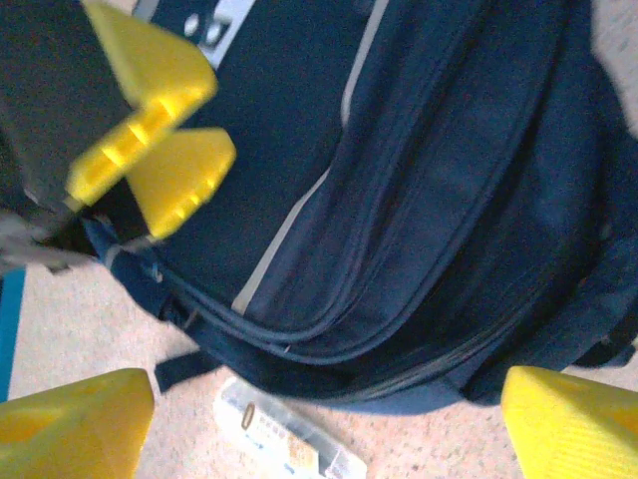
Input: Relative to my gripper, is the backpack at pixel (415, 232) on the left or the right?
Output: Right, I think.
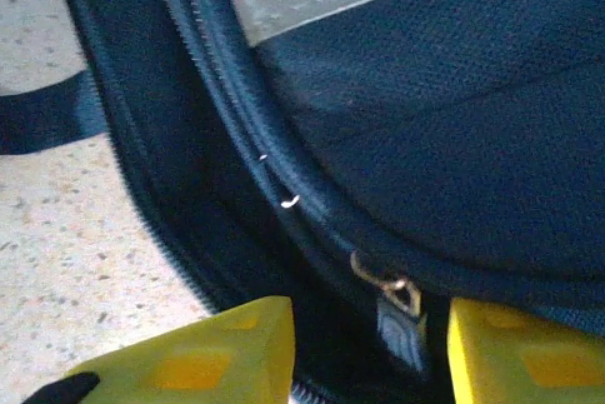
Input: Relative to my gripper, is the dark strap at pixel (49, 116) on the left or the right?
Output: Left, I think.
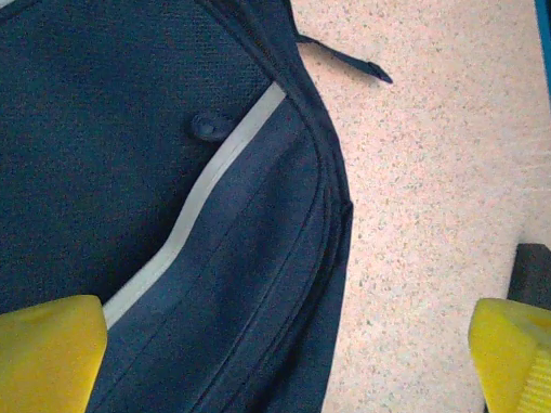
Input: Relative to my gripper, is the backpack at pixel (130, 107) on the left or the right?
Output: Left, I think.
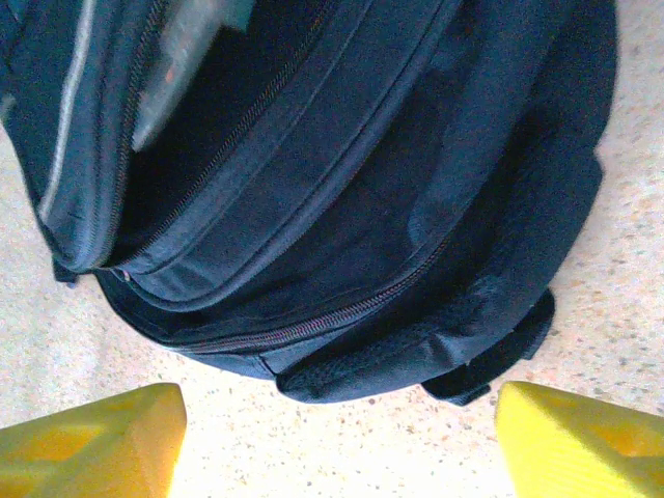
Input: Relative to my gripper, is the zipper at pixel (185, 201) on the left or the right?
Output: Left, I think.
